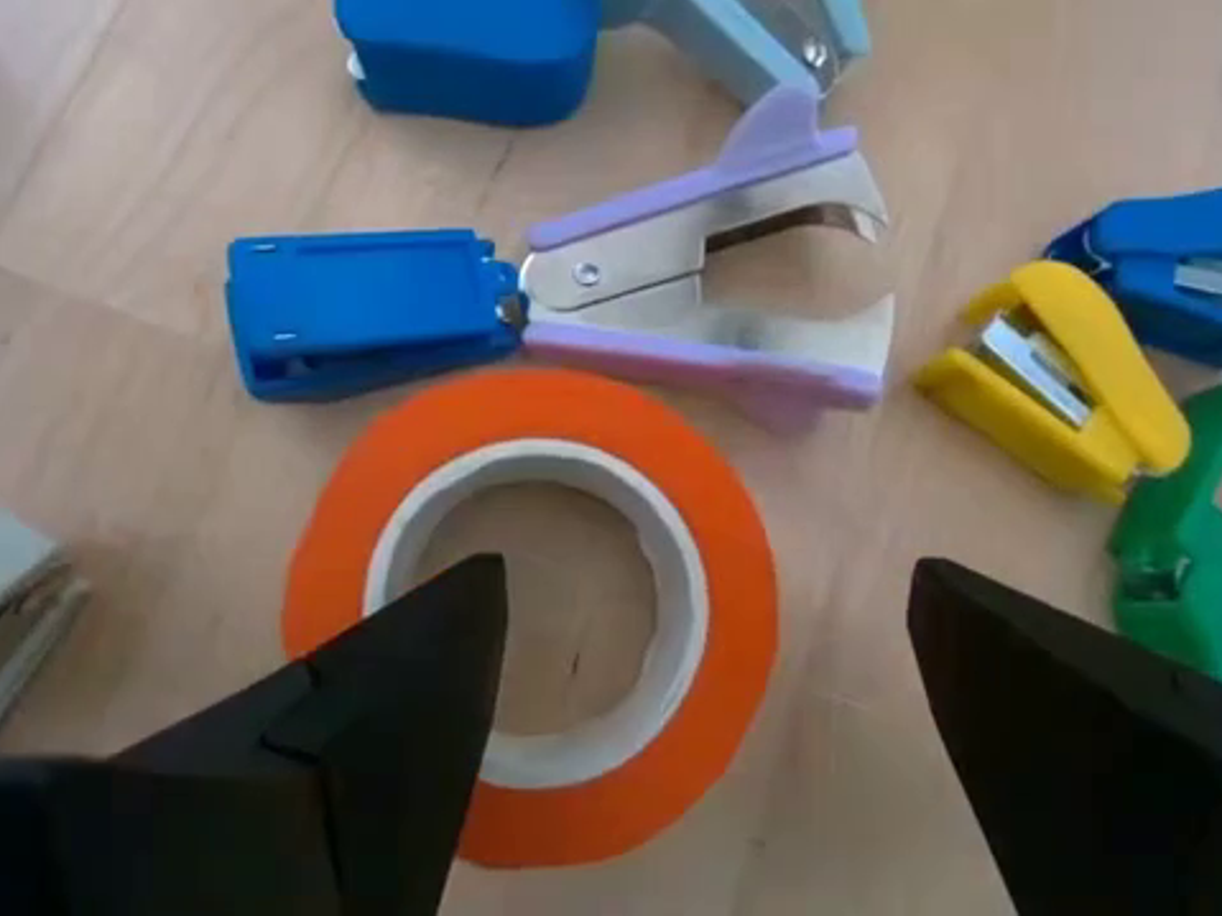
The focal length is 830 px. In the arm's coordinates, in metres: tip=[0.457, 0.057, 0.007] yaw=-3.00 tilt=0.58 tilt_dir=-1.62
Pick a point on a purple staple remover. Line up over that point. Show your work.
Purple staple remover: at (633, 256)
Where the gripper would land: (720, 597)
Gap right in the image ≈ -0.011 m
Gap up in the image ≈ 0.050 m
Image right, in the arm's axes = (cos(yaw), sin(yaw)) = (cos(-3.00), sin(-3.00)) = (-0.990, -0.141)
Image up, in the arm's axes = (-sin(yaw), cos(yaw)) = (0.141, -0.990)
Move = gap right * image right + gap up * image up = -0.011 * (-0.990, -0.141) + 0.050 * (0.141, -0.990) = (0.018, -0.048) m
Goal = tip + move = (0.457, 0.057) + (0.018, -0.048) = (0.475, 0.009) m
Distance to move = sqrt(0.018^2 + (-0.048)^2) = 0.051 m
Lined up before the move (within 0.02 m)? 0.051 >= 0.02, so no
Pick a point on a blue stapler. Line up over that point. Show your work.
Blue stapler: at (360, 310)
Where the gripper would land: (720, 597)
Gap right in the image ≈ -0.048 m
Gap up in the image ≈ 0.036 m
Image right, in the arm's axes = (cos(yaw), sin(yaw)) = (cos(-3.00), sin(-3.00)) = (-0.990, -0.141)
Image up, in the arm's axes = (-sin(yaw), cos(yaw)) = (0.141, -0.990)
Move = gap right * image right + gap up * image up = -0.048 * (-0.990, -0.141) + 0.036 * (0.141, -0.990) = (0.053, -0.029) m
Goal = tip + move = (0.457, 0.057) + (0.053, -0.029) = (0.510, 0.028) m
Distance to move = sqrt(0.053^2 + (-0.029)^2) = 0.060 m
Lined up before the move (within 0.02 m)? 0.060 >= 0.02, so no
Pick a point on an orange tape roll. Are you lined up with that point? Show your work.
Orange tape roll: at (534, 603)
Where the gripper would land: (720, 597)
Gap right in the image ≈ -0.024 m
Gap up in the image ≈ -0.001 m
Image right, in the arm's axes = (cos(yaw), sin(yaw)) = (cos(-3.00), sin(-3.00)) = (-0.990, -0.141)
Image up, in the arm's axes = (-sin(yaw), cos(yaw)) = (0.141, -0.990)
Move = gap right * image right + gap up * image up = -0.024 * (-0.990, -0.141) + (-0.001) * (0.141, -0.990) = (0.024, 0.004) m
Goal = tip + move = (0.457, 0.057) + (0.024, 0.004) = (0.481, 0.061) m
Distance to move = sqrt(0.024^2 + 0.004^2) = 0.024 m
Lined up (within 0.02 m)? 0.024 >= 0.02, so no
